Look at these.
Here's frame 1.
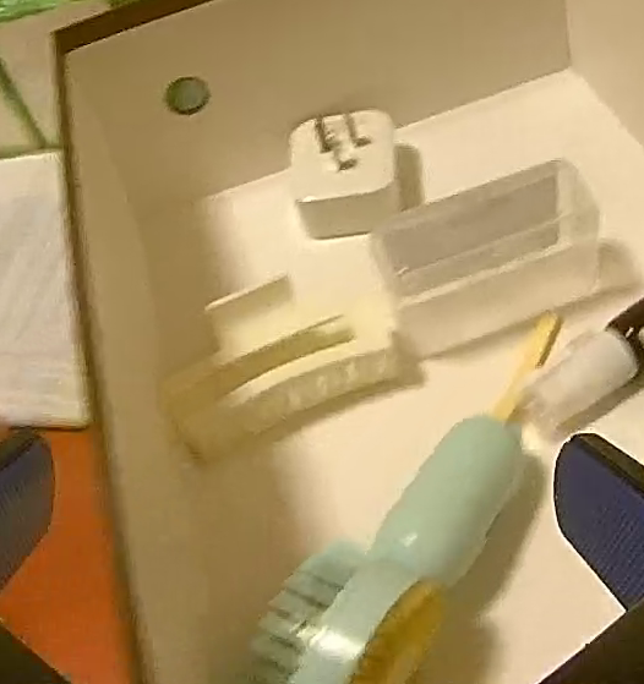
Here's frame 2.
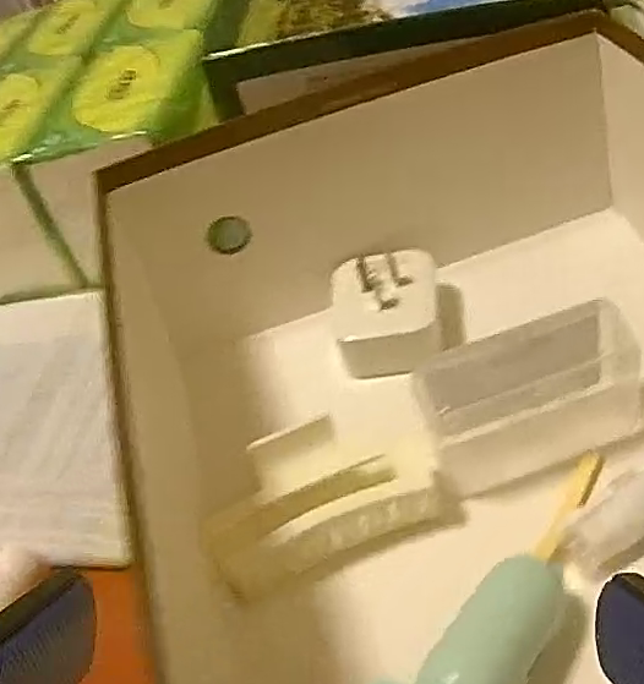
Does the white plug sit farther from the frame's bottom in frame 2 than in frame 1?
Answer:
No.
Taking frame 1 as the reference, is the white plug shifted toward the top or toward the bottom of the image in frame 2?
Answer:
Toward the bottom.
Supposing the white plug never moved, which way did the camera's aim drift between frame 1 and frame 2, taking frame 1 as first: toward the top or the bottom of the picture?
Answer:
The top.
